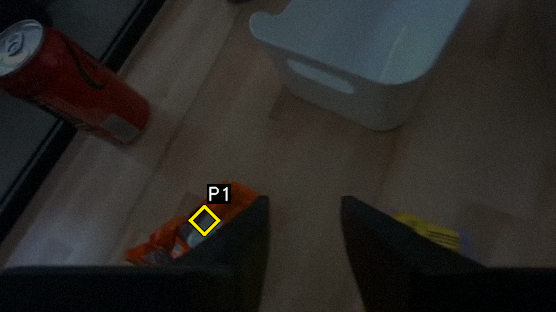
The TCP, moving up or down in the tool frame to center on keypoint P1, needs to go 2.6in down.
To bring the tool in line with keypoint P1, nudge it left.
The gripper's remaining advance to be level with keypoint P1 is 3.7in.
